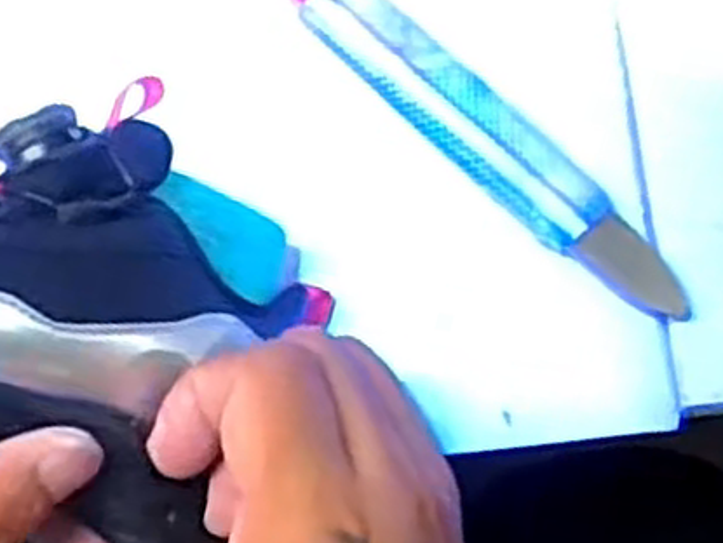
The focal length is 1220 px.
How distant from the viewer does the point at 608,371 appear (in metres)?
0.394

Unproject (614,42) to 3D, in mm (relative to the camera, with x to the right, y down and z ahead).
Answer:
(87, -79, 416)

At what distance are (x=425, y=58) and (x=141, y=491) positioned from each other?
16.7cm

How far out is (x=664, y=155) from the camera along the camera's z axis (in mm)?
405

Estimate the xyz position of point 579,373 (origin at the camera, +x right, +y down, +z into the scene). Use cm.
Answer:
(7.2, 3.4, 39.6)

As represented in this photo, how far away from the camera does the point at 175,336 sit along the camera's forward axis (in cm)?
32.6

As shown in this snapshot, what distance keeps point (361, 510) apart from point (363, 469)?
0.040 ft

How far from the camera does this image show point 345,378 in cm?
31.4

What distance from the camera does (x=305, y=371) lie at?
1.001 feet

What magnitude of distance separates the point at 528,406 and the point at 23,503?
0.165m

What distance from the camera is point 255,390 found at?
11.59 inches

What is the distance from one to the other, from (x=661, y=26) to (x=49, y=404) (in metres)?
0.237

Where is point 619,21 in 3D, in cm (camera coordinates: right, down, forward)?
(8.9, -8.6, 41.6)

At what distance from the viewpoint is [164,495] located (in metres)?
0.317

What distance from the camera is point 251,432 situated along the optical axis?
0.292 meters

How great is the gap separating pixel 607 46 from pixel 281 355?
183mm

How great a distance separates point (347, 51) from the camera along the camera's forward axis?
39.3 cm
